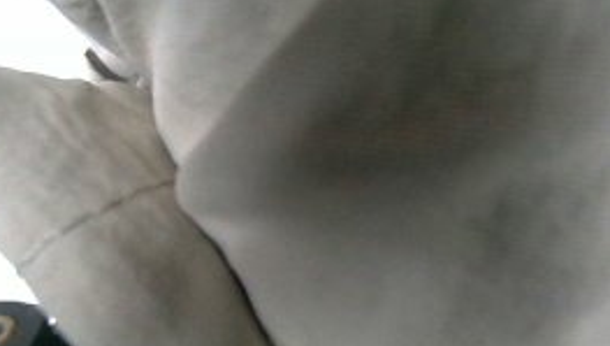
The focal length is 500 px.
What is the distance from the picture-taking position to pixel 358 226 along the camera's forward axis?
0.198 ft

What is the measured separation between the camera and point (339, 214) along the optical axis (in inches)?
2.39

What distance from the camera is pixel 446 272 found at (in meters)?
0.06

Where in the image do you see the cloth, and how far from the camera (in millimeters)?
[423, 175], 59 millimeters

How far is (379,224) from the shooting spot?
60 millimetres

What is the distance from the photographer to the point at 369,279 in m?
0.06

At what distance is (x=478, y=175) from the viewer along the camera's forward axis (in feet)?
0.19
